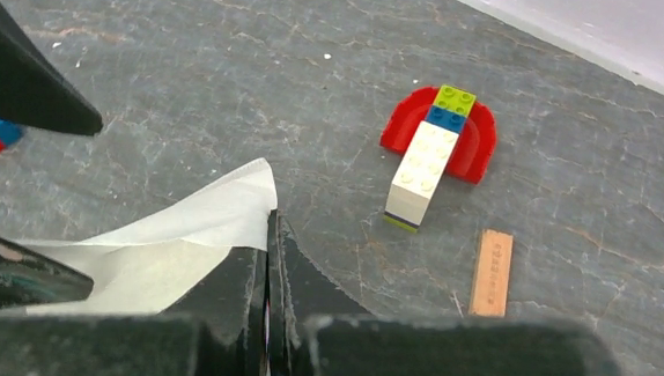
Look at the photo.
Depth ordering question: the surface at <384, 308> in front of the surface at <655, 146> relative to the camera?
yep
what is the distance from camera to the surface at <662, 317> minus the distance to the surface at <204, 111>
-3.3 inches
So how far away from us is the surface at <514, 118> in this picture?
20.1 inches
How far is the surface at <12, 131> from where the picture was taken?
19.4 inches
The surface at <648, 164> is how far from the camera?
19.3 inches
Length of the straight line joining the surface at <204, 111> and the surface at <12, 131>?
8.1 inches
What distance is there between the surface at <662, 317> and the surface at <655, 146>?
6.3 inches
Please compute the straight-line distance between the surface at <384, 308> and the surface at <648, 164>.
11.0 inches
